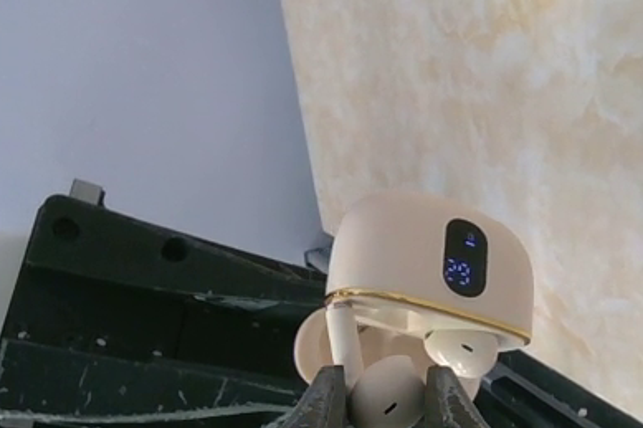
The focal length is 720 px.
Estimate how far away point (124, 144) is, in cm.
67.8
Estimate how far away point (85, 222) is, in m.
0.211
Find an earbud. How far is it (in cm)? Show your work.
Position in the image: (462, 349)
Opposite edges: (428, 354), (498, 354)
Size in the image = 498 - 428 = 70 px
Actual size ≈ 1.6 cm
Depth = focal length * actual size / size in the image = 720 * 1.6 / 70 = 16.5 cm
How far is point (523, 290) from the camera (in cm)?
17.0
